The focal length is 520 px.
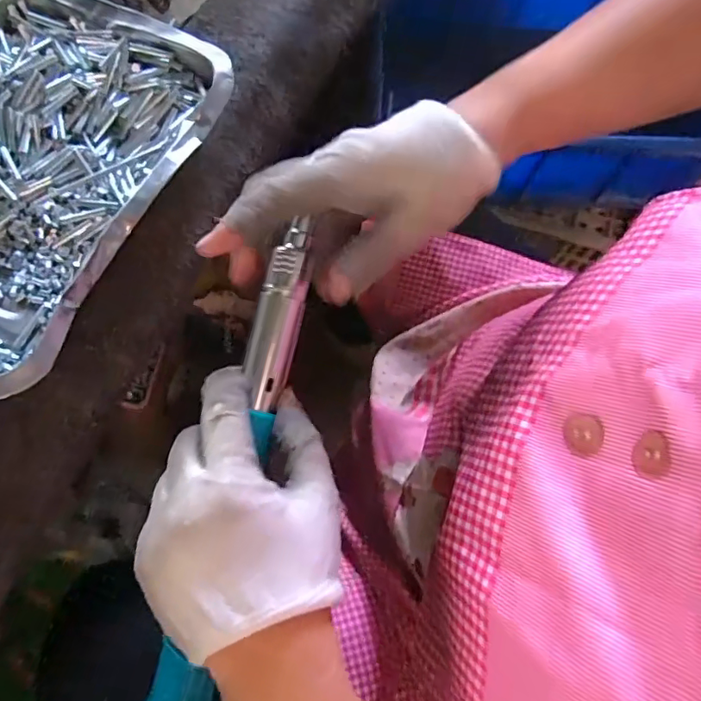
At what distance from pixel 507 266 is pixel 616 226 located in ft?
1.071

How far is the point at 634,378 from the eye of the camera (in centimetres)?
21.3

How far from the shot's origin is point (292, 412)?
0.831 feet

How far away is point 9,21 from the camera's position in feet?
1.020

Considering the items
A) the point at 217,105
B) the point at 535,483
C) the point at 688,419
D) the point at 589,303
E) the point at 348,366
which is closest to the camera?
the point at 688,419

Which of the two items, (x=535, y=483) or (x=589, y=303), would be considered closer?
(x=535, y=483)

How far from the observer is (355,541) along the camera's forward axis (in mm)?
439

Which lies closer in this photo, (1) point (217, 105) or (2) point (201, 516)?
(2) point (201, 516)

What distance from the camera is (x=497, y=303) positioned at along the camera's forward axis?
0.453 metres

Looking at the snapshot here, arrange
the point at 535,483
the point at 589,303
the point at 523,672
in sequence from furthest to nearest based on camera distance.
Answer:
the point at 589,303 > the point at 535,483 > the point at 523,672

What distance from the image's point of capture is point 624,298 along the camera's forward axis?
244mm

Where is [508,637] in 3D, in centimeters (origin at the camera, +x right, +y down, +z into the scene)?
(5.8, 11.0, 21.9)

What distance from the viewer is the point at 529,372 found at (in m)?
0.262

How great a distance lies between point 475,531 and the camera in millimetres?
249

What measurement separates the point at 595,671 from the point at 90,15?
429 mm

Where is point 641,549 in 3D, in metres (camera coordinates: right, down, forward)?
(0.094, 0.065, 0.191)

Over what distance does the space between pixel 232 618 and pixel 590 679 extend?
124 millimetres

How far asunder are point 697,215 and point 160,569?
10.96 inches

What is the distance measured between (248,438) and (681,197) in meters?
0.230

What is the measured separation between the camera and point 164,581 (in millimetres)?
216

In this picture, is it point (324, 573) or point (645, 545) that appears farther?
point (324, 573)

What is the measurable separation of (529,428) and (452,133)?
0.449 ft

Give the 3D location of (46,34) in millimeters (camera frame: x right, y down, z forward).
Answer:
(-201, -208, 310)
